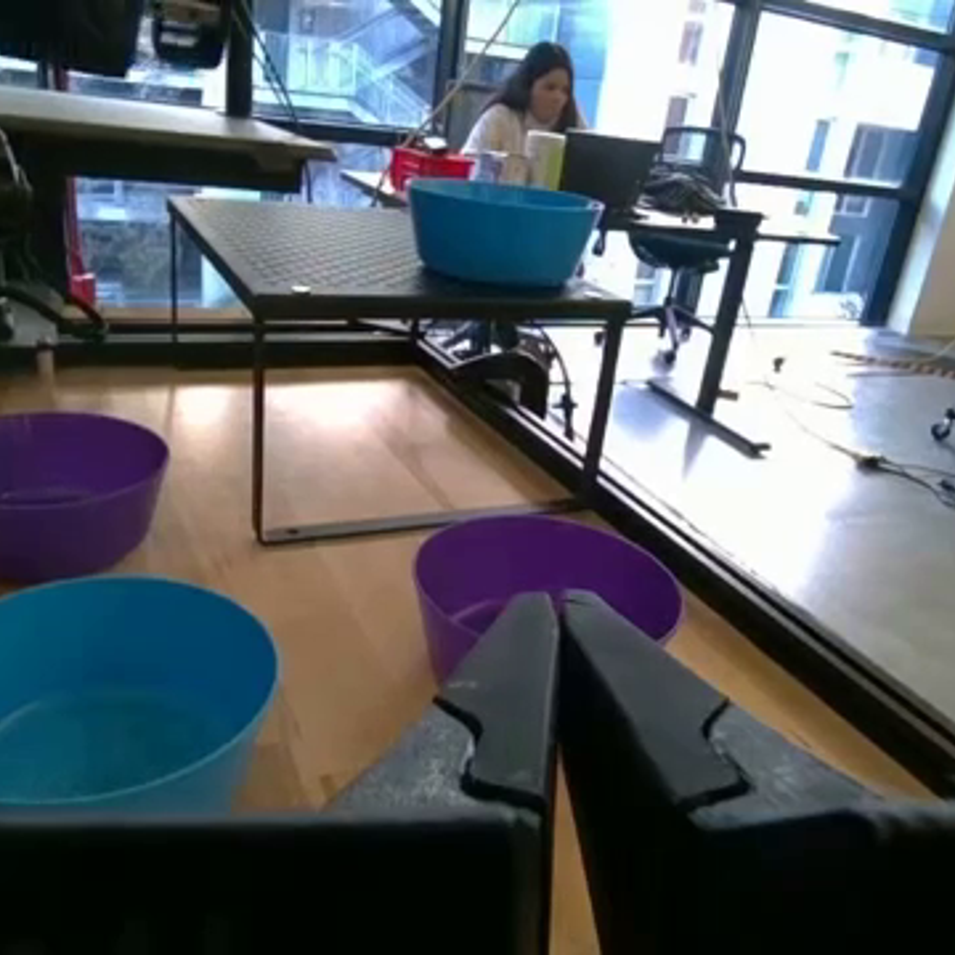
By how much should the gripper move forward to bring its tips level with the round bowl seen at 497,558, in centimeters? 28.8
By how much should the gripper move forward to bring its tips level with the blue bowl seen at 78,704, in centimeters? 17.8
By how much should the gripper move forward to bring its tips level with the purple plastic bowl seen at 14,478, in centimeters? 34.1
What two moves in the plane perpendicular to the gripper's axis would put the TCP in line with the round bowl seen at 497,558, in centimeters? 0.2 to the left, then 12.8 down
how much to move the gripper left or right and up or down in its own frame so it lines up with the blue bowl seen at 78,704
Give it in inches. 6.4 to the left, then 5.4 down
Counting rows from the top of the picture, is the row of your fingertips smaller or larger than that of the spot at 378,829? smaller
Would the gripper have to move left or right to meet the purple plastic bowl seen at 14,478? left
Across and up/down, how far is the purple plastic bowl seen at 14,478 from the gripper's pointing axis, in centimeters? 26.4 to the left, then 10.6 down
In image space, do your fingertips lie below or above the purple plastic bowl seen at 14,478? below
